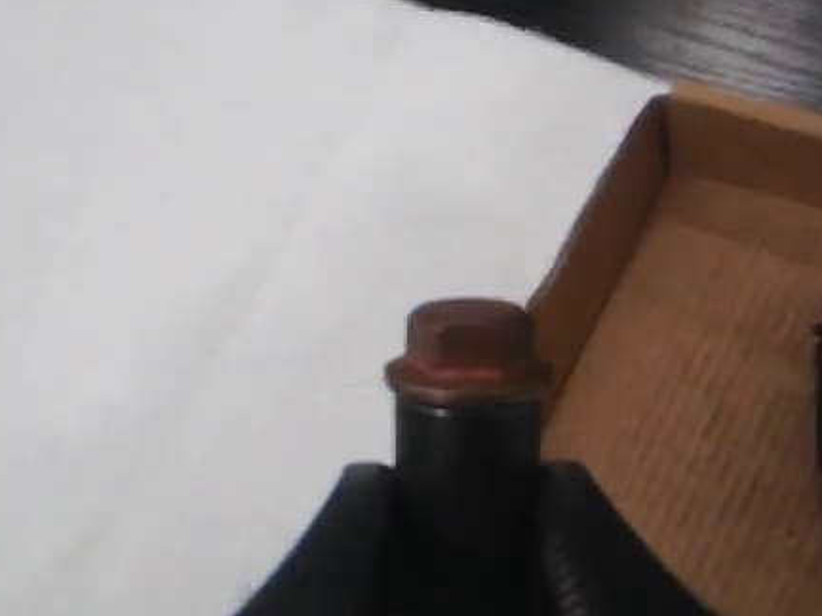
What's the minimum gripper opening that fits around the rusty bolt located at 470,346?
Answer: about 15 millimetres
Which object has the greater depth, the cardboard box or the rusty bolt located at 470,346?
Answer: the cardboard box
